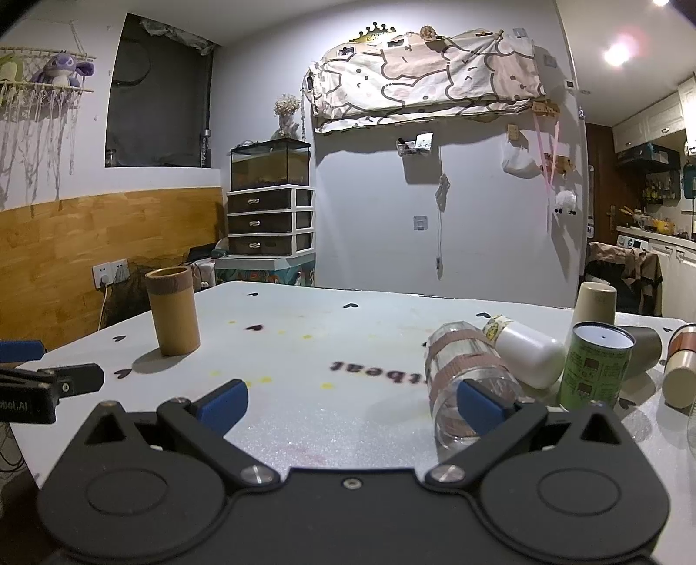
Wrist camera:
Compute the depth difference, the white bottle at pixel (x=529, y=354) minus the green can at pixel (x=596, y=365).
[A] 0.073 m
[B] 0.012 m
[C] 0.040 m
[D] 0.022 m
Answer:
[A]
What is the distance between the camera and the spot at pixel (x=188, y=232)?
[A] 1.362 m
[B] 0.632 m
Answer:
[A]
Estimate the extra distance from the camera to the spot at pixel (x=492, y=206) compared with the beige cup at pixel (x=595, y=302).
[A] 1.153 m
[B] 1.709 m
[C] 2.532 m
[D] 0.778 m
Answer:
[D]
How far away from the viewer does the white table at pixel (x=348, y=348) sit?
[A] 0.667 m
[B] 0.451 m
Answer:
[B]
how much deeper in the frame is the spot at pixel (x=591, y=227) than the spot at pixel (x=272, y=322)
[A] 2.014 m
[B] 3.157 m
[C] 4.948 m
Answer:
[A]
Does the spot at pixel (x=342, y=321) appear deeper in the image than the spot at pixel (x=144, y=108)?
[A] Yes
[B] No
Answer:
[B]
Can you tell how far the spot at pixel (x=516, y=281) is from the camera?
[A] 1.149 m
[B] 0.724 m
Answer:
[A]
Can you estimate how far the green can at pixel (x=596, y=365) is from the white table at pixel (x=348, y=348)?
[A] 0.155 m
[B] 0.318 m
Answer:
[B]
